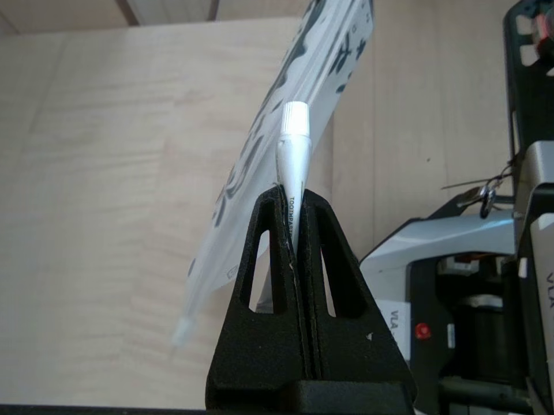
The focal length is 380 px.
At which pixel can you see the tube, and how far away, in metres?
(292, 150), 0.119 metres

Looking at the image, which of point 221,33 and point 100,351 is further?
point 221,33

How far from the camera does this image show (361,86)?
117.8 cm

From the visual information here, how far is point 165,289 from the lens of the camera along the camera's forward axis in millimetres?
252

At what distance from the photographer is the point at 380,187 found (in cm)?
105.3

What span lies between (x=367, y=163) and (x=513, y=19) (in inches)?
23.48

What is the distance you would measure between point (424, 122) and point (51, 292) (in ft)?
3.571

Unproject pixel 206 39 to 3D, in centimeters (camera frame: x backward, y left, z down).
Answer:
(-33.8, 6.4, -15.2)

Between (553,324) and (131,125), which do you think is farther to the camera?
(553,324)

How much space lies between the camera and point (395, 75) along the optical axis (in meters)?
1.185

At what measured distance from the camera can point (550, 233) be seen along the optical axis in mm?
376

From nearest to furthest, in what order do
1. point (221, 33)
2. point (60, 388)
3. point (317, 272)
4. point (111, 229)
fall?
1. point (317, 272)
2. point (60, 388)
3. point (111, 229)
4. point (221, 33)

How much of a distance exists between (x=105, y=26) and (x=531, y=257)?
19.47 inches

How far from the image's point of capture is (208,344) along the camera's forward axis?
23.6 centimetres

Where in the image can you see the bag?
[258, 173]

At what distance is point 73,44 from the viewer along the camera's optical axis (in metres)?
0.357

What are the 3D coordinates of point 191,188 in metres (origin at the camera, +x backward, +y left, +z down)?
(-0.281, 0.065, -0.014)

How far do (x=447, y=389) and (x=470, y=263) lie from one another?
26.1 centimetres

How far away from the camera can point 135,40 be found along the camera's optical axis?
0.349 meters
